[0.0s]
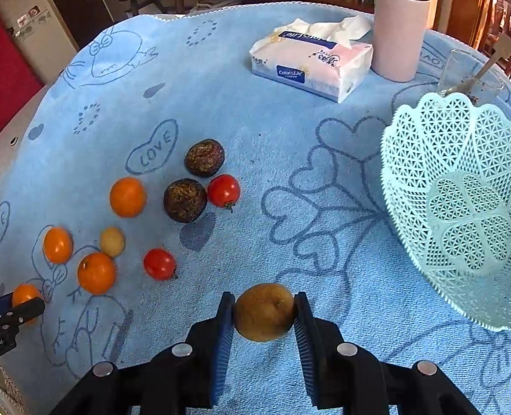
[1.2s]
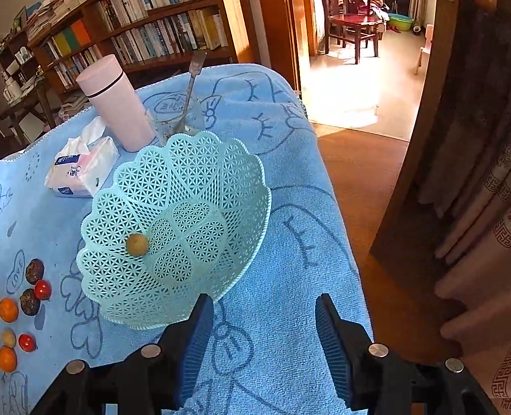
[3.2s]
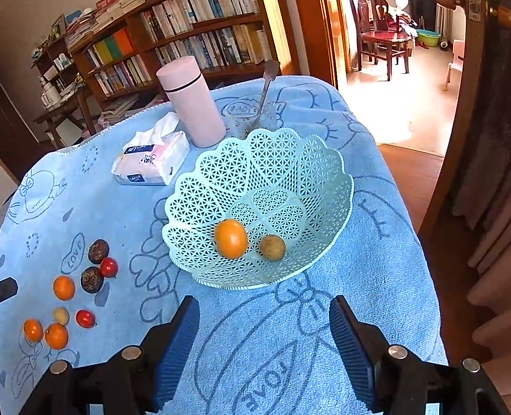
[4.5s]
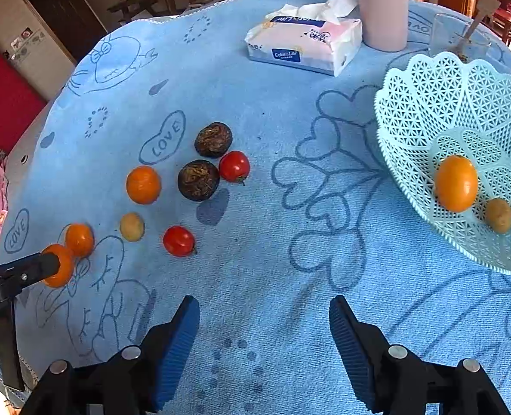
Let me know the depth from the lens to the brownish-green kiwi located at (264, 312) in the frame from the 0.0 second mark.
approx. 11.0cm
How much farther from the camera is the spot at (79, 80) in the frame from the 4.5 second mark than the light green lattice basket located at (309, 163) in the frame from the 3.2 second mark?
6.4cm
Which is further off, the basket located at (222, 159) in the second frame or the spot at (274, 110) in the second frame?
the spot at (274, 110) in the second frame
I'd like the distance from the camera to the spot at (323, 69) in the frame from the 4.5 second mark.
approx. 26.7cm
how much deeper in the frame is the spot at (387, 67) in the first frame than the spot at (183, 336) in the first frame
approx. 8.8cm
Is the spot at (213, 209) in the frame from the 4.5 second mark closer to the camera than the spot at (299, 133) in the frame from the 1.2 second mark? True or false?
true
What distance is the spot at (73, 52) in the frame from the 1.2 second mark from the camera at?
approx. 124.3cm
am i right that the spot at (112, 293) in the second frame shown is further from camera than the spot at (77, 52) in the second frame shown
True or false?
false
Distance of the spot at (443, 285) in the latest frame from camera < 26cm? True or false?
true
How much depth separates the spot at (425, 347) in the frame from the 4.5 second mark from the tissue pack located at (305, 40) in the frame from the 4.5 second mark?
approx. 11.1cm
